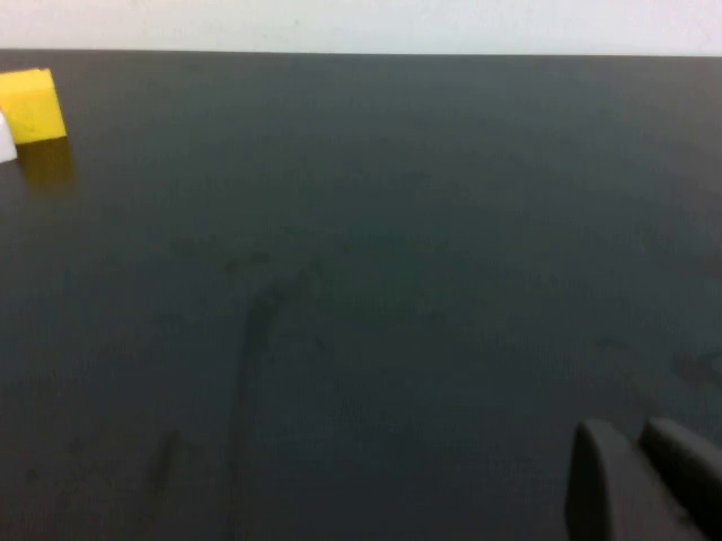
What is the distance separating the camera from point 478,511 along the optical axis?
280mm

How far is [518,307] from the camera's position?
1.236ft

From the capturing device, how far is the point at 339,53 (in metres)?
0.633

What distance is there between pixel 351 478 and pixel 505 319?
131 mm

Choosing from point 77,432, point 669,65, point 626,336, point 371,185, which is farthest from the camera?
point 669,65

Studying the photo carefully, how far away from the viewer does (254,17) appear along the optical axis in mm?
610

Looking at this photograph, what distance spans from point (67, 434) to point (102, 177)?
20.6 cm

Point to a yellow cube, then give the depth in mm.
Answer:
[29, 105], 455 mm

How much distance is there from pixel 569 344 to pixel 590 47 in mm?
412

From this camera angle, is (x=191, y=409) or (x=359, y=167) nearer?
(x=191, y=409)

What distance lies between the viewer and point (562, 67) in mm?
635

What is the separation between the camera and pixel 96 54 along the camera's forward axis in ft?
1.934

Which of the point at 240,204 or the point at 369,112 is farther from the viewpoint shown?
the point at 369,112

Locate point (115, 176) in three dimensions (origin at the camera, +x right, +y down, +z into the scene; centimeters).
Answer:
(-15.8, -7.1, 44.7)

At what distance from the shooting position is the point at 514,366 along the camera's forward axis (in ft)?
1.125

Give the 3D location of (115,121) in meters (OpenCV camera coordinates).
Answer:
(-0.178, -0.120, 0.504)

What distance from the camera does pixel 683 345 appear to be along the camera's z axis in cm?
36.0

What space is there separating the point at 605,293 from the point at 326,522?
8.37 inches
